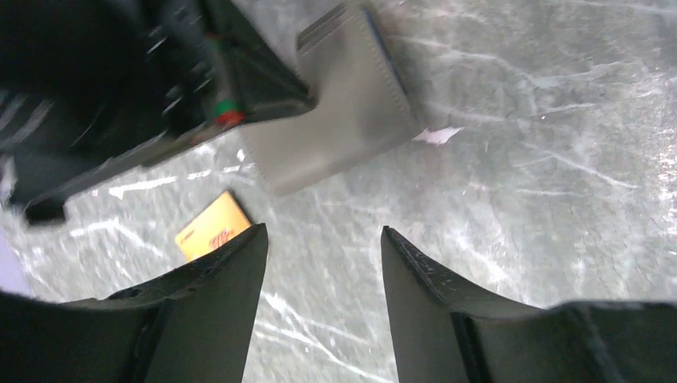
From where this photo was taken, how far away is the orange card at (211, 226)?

27.7 centimeters

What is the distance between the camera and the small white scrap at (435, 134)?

18.9 centimeters

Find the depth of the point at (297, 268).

26.0 centimeters

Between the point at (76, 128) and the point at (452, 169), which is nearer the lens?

The point at (76, 128)

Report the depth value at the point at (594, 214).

16.8 centimeters

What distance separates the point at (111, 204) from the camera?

34.0 centimeters

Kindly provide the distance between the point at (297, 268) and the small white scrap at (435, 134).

14.1 centimeters

